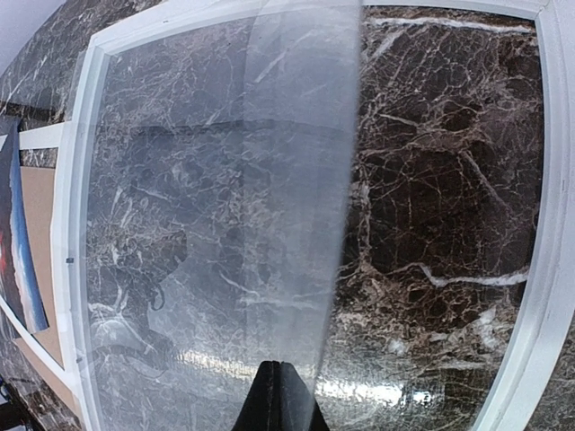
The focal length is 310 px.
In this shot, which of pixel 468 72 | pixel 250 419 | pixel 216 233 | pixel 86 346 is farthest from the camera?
pixel 86 346

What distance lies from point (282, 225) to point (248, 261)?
1.07 inches

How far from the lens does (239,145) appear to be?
0.519 ft

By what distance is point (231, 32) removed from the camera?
16.0 cm

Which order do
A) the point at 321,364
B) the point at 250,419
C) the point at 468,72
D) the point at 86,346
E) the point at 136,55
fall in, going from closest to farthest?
the point at 250,419 < the point at 468,72 < the point at 321,364 < the point at 136,55 < the point at 86,346

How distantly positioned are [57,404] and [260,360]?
1.305 ft

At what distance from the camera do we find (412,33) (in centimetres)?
11.8

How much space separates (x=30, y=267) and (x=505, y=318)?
450mm

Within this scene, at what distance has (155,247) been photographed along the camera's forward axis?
187 mm

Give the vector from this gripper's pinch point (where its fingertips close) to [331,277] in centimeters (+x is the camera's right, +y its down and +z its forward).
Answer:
(2.4, -2.4, 4.6)

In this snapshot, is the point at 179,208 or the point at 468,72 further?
the point at 179,208

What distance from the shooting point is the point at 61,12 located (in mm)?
274

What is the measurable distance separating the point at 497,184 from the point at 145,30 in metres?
0.24

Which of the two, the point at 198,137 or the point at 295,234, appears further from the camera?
the point at 198,137

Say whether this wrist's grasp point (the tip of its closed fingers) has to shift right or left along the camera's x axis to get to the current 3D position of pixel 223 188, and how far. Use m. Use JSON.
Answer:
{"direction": "left", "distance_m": 0.031}

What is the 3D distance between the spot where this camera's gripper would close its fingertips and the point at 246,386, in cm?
8.6

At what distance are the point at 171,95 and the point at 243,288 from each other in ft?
0.42

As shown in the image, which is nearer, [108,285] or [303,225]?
[303,225]

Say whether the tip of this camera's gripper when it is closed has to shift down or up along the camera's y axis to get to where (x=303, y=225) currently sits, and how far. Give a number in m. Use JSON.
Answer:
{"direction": "up", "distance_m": 0.047}

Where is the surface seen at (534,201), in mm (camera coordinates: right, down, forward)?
(108, -6, 100)

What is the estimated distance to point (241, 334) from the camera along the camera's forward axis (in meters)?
0.16

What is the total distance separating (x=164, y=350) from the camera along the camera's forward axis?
18.9 cm

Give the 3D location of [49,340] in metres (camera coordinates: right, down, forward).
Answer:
(-0.278, 0.151, 0.280)

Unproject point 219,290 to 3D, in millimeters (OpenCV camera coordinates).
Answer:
(-33, 42, 166)

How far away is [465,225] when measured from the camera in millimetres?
114

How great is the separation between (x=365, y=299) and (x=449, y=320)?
41mm

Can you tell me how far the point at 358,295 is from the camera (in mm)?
134
